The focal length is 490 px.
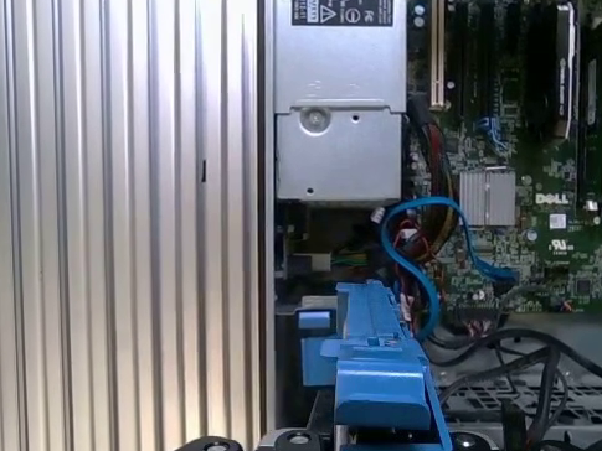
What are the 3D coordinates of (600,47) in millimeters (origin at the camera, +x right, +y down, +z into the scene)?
(228, -136, 369)

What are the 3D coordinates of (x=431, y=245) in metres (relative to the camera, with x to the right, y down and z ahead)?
(0.090, 0.014, 0.334)

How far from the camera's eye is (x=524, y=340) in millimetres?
394

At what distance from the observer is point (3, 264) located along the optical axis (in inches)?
16.77

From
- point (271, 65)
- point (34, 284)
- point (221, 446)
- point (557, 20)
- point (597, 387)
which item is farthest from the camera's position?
point (34, 284)

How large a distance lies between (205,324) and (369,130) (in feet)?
0.80

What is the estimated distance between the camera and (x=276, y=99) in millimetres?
248

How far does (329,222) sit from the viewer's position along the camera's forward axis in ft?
1.27

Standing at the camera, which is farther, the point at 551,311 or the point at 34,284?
the point at 34,284

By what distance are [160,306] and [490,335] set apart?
10.77 inches

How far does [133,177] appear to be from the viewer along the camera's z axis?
1.382ft

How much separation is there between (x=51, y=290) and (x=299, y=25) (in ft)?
1.03

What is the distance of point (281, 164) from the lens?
0.818 feet

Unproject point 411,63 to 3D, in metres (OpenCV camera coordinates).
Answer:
(0.086, -0.126, 0.386)

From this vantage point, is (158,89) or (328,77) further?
(158,89)

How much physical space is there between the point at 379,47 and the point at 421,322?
18.6 cm

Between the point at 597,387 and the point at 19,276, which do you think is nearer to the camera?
the point at 597,387

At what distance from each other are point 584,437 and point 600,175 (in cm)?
19.2

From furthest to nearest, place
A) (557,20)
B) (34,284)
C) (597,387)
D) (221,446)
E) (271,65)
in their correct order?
(34,284)
(597,387)
(557,20)
(271,65)
(221,446)

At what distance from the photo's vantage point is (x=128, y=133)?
0.42 meters

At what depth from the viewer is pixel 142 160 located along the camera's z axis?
421mm

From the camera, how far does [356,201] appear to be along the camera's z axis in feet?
0.83

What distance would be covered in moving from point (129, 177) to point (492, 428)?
0.34m
